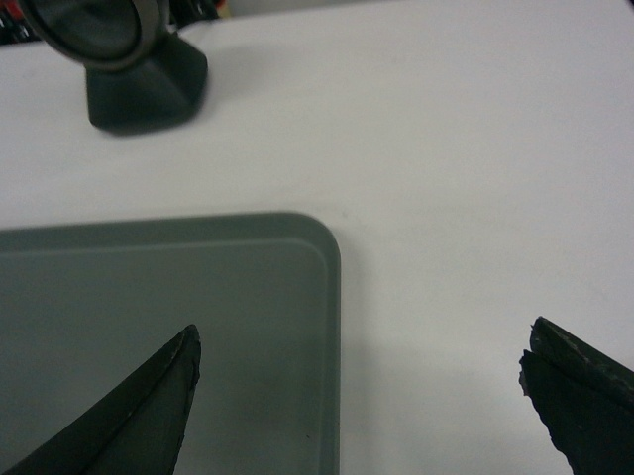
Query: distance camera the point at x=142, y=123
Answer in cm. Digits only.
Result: 31.1
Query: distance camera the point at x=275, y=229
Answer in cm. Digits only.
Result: 22.5
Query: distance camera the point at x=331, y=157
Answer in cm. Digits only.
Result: 27.2
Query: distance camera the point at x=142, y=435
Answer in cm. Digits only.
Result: 7.2
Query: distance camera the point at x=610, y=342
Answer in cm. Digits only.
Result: 17.6
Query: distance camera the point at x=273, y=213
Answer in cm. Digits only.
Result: 22.2
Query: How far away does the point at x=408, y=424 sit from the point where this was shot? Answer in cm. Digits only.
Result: 16.9
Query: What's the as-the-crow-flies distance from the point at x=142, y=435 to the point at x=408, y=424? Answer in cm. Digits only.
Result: 12.6
